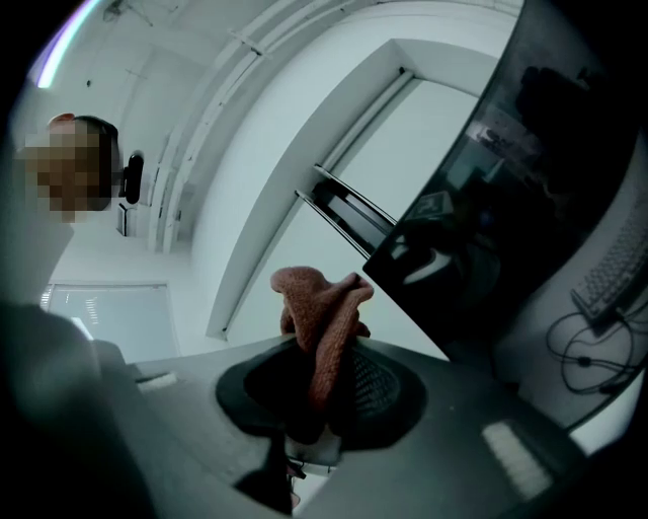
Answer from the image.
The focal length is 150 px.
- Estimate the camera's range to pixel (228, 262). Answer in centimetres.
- roughly 71.8 centimetres
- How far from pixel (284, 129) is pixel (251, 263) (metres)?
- roughly 0.698 metres
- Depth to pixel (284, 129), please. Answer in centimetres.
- roughly 54.2 centimetres
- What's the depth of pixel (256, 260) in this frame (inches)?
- roughly 32.6 inches
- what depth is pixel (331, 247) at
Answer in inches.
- roughly 22.5 inches
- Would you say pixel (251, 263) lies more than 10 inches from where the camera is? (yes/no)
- yes
